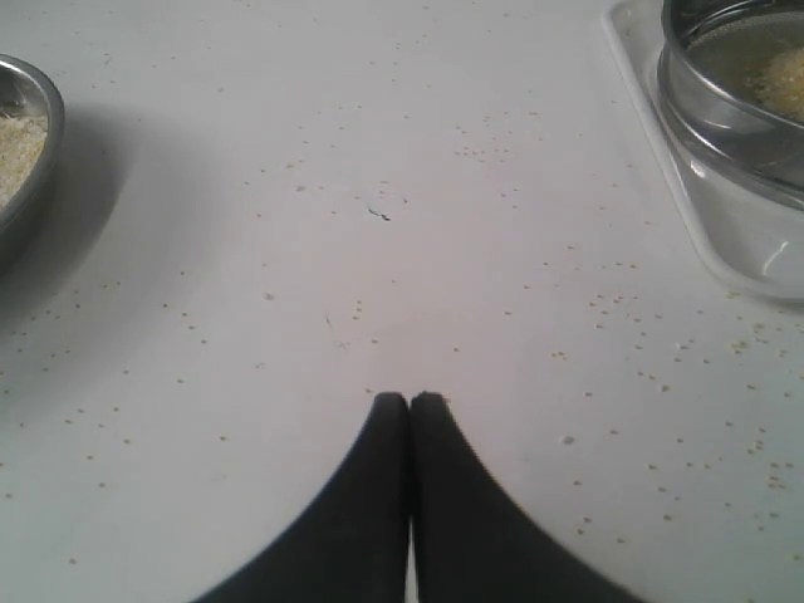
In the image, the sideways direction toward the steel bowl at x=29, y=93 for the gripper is left.
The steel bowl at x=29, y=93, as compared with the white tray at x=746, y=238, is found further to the left in the image.
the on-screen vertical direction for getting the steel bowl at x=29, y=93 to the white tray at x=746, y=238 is down
